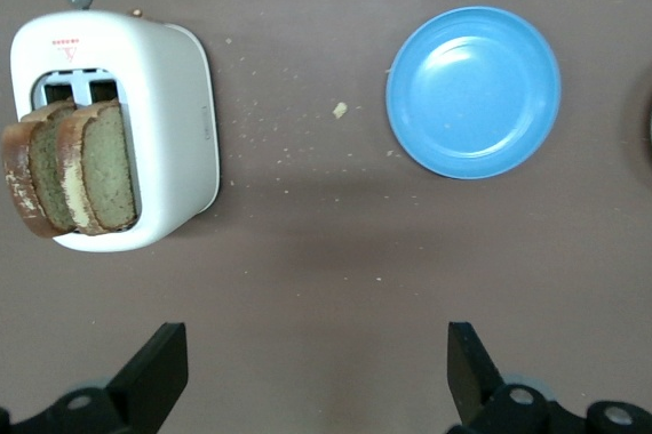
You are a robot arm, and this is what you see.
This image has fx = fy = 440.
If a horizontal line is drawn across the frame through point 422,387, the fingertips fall above it.
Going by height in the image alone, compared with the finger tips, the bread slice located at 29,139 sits higher.
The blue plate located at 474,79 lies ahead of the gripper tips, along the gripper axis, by 15 inches.
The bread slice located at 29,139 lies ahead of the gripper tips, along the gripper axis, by 7 inches.
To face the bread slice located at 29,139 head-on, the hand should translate 9 inches to the left and 3 inches up.
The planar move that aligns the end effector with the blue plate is 6 inches to the right and 5 inches up.
